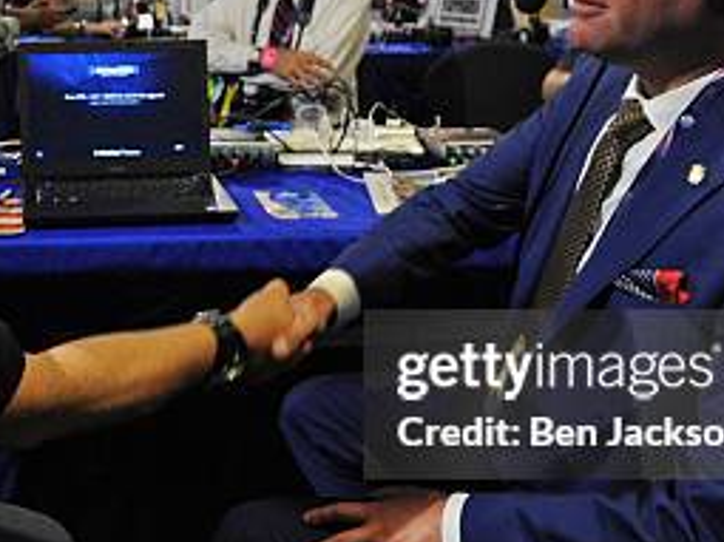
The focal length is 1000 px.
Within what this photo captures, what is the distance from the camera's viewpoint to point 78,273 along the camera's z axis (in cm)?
200

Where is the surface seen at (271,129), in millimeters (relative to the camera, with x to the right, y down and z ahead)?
(-270, -418, 2923)

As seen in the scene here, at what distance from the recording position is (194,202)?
2.12 metres

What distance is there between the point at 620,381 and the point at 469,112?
2.52 metres

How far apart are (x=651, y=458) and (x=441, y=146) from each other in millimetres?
1444

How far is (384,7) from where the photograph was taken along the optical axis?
6.84m

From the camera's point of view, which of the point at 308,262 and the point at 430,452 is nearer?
the point at 430,452

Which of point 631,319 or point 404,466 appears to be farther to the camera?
point 404,466

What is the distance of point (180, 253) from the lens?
2.02 m

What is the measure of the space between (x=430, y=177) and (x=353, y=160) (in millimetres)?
221

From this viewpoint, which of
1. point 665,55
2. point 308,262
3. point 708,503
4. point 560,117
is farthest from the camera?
point 308,262

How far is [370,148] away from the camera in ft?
8.68

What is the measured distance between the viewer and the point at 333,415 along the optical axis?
173 cm

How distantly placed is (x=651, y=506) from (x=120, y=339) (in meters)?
0.68

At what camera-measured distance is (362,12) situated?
3826mm

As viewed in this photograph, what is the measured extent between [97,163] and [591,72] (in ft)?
3.45

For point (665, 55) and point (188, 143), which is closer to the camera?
point (665, 55)

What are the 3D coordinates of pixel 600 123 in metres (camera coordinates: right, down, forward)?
(0.37, -0.24, 1.66)

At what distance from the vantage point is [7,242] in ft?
6.33

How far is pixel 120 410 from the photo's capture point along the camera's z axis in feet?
4.21

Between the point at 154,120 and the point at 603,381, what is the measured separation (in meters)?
1.18

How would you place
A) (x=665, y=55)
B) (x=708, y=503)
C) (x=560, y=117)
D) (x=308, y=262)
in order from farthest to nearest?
(x=308, y=262)
(x=560, y=117)
(x=665, y=55)
(x=708, y=503)

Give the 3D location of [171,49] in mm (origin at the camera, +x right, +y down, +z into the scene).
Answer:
(-418, -487, 2144)
